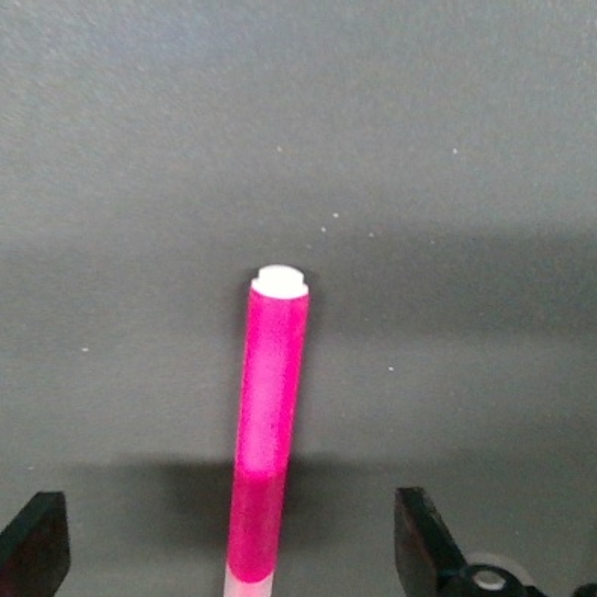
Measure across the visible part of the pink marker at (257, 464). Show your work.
True span ~ 1.6 cm
Opposite edges: (235, 463), (287, 467)
Apparent span = sqrt((287 - 235)**2 + (467 - 463)**2) = 52 px
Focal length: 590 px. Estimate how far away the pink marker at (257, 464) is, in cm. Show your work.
Depth = focal length * true span / apparent span = 590 * 1.6 / 52 = 18.2 cm
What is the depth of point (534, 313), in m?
0.17
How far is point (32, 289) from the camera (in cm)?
16.7
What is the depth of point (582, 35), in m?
0.14
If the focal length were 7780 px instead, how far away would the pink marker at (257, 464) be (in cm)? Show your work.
Depth = focal length * true span / apparent span = 7780 * 1.6 / 52 = 239.4 cm
